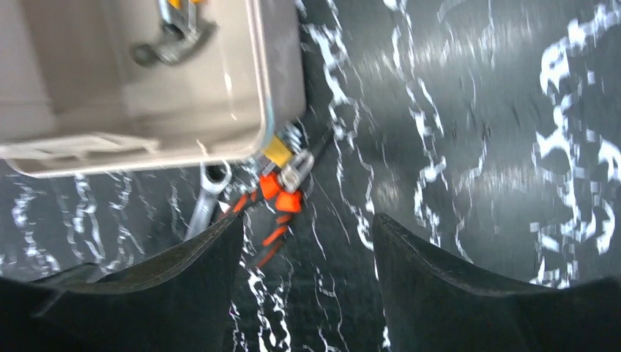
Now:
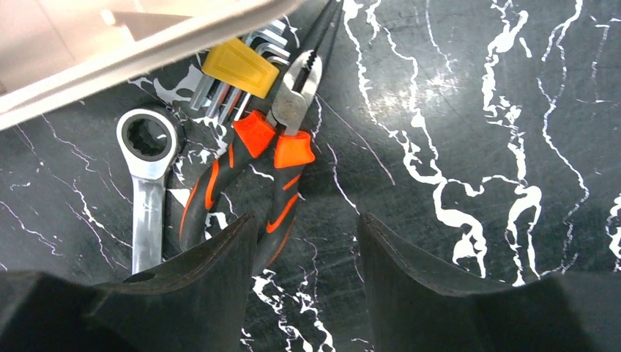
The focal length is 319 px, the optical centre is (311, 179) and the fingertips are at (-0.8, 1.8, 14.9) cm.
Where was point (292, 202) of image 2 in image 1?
[281, 231]
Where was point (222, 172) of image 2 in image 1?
[247, 201]
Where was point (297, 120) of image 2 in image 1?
[295, 185]
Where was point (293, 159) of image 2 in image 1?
[286, 206]
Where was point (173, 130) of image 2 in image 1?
[230, 171]
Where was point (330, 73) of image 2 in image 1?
[322, 164]
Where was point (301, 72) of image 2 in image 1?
[300, 160]
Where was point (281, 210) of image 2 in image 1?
[273, 233]
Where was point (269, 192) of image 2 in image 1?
[272, 221]
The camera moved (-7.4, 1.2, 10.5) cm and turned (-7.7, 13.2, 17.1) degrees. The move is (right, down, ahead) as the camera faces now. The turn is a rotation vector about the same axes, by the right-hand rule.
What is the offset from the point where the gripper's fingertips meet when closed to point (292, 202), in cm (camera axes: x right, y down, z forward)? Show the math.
Match in image 1: (281, 231)
Lens distortion: small
Without the rotation = (281, 231) rotated by (7.7, -13.2, -17.1) degrees = (217, 207)
Parallax in x = 217 - 292 = -75 px
Pixels from centre = 217 - 311 = -94 px
Depth = (focal length * move right - pixels from centre * move ahead) / parallax = (319 * (-7.4) - (-94) * 10.5) / (-75) = (-2360.6 - (-987)) / (-75) = -1373.6 / (-75) = 18.3 cm
Right of the camera = (x - centre x) * depth / focal length = (292 - 311) * 18.3 / 319 = -1.1 cm
Down from the camera = (y - centre y) * depth / focal length = (202 - 179) * 18.3 / 319 = 1.3 cm
Offset = (right, down, depth) - fingertips = (-1.1, 1.3, 18.3) - (-0.8, 1.8, 14.9) = (-0.3, -0.5, 3.4) cm
If I closed now, would that point be between the fingertips? no
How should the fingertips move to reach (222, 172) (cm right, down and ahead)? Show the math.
Match in image 1: (247, 201)
Lens distortion: small
Without the rotation = (247, 201) rotated by (7.7, -13.2, -17.1) degrees = (171, 189)
Parallax in x = 171 - 222 = -51 px
Pixels from centre = 171 - 311 = -140 px
Depth = (focal length * move right - pixels from centre * move ahead) / parallax = (319 * (-7.4) - (-140) * 10.5) / (-51) = (-2360.6 - (-1470)) / (-51) = -890.6 / (-51) = 17.5 cm
Right of the camera = (x - centre x) * depth / focal length = (222 - 311) * 17.5 / 319 = -4.9 cm
Down from the camera = (y - centre y) * depth / focal length = (172 - 179) * 17.5 / 319 = -0.4 cm
Offset = (right, down, depth) - fingertips = (-4.9, -0.4, 17.5) - (-0.8, 1.8, 14.9) = (-4.1, -2.2, 2.6) cm
If I closed now, would that point be between the fingertips? no
